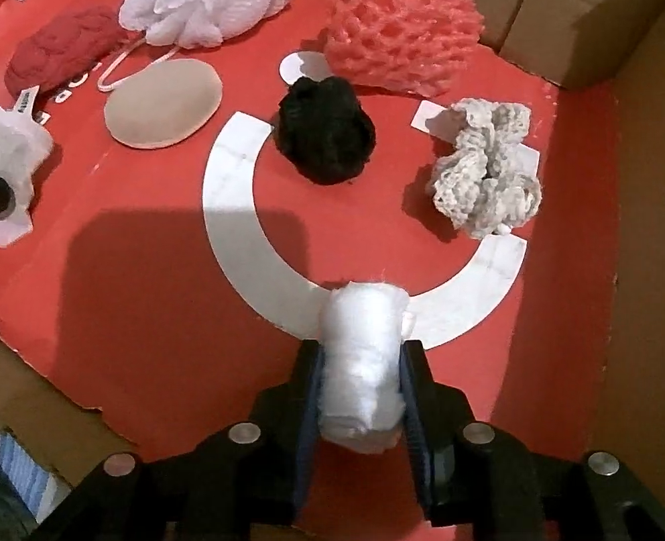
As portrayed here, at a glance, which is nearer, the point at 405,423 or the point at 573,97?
the point at 405,423

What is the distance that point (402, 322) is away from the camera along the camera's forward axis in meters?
0.126

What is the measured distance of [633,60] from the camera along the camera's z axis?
155 mm

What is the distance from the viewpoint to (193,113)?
0.522 ft

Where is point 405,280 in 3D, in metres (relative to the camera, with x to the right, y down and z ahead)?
(0.027, 0.004, 0.150)

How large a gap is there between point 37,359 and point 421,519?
142mm

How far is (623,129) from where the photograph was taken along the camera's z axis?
0.502 feet

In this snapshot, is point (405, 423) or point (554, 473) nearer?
point (554, 473)

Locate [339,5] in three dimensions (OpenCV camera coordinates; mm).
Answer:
(1, -104, 140)

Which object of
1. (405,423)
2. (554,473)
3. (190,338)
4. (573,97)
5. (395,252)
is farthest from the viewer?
(573,97)

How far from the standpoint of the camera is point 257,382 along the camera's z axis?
0.430ft

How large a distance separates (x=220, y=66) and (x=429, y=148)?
110mm

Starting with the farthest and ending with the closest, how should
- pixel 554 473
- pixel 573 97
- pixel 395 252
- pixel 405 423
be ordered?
pixel 573 97 > pixel 395 252 > pixel 405 423 > pixel 554 473

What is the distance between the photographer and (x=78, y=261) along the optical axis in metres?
0.139

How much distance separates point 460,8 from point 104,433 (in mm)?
213

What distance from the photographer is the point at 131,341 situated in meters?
0.131

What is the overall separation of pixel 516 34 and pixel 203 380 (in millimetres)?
229

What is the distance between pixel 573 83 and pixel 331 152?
0.165m

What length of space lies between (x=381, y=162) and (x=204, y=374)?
0.360ft

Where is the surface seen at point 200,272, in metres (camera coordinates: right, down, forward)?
(-0.048, 0.001, 0.144)

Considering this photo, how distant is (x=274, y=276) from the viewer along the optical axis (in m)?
0.146

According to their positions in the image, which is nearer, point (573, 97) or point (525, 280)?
point (525, 280)

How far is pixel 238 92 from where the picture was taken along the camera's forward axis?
0.177 m
